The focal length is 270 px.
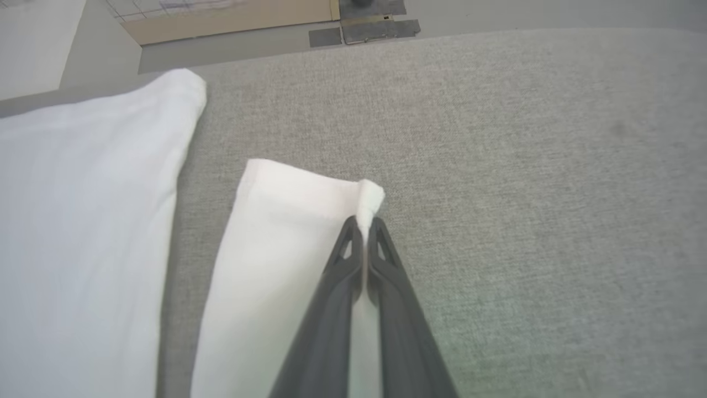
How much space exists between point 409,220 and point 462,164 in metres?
0.043

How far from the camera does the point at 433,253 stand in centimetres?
12.3

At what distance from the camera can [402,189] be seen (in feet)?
0.444

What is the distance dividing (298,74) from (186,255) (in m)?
0.121

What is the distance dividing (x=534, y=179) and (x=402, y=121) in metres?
0.074

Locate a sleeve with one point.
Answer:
(265,248)

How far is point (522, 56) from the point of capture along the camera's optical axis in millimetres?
172

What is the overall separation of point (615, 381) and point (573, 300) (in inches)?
1.31

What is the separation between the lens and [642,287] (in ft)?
0.383

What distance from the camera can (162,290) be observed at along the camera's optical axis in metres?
0.114

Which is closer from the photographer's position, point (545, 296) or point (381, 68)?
point (545, 296)

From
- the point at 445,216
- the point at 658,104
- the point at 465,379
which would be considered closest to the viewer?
the point at 465,379

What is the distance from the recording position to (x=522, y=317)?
11.3 centimetres

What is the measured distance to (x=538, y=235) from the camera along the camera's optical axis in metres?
0.126

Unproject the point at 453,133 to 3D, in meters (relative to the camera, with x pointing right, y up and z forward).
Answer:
(0.055, 0.035, 0.149)

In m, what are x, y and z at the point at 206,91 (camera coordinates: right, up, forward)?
(-0.091, 0.065, 0.165)

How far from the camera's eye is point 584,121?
0.152 m

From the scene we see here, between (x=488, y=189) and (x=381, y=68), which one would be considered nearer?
(x=488, y=189)
